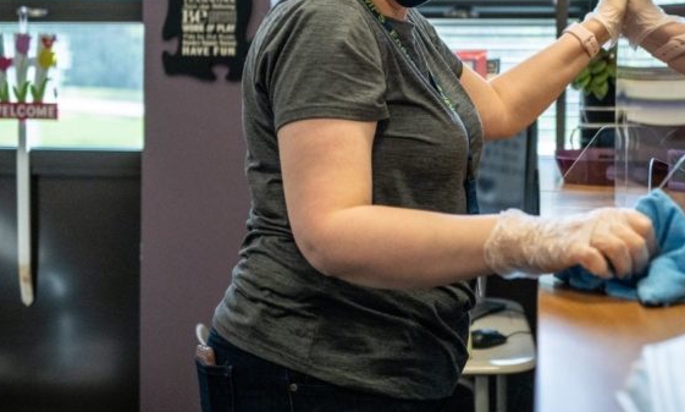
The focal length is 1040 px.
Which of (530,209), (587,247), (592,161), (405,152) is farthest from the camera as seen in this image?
(530,209)

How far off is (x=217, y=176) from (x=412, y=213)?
2042 millimetres

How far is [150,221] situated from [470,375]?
115cm

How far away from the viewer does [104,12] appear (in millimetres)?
3391

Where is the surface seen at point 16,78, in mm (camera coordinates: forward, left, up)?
(3370, 1042, 408)

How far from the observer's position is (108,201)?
345 cm

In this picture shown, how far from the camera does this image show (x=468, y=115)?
1.47 meters

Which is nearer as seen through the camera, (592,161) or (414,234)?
(414,234)

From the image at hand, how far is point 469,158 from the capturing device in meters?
1.44

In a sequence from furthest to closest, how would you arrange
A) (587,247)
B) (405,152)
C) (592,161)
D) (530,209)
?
(530,209) > (592,161) > (405,152) > (587,247)

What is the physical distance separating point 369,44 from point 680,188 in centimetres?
58

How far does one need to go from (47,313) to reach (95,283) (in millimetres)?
200

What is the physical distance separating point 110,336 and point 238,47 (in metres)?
1.09

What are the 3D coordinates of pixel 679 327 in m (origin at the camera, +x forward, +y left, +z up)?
(1.12, -0.37, -0.13)

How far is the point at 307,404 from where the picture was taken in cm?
135

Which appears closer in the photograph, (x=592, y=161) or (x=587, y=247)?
(x=587, y=247)

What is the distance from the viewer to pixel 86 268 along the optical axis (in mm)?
3483

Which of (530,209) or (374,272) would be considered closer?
(374,272)

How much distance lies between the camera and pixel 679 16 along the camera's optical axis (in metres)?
1.57

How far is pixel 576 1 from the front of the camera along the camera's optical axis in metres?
3.28

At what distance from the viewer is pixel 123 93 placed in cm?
343

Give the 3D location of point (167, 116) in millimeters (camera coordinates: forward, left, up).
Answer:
(3134, 522, 268)

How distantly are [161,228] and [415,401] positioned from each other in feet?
6.19
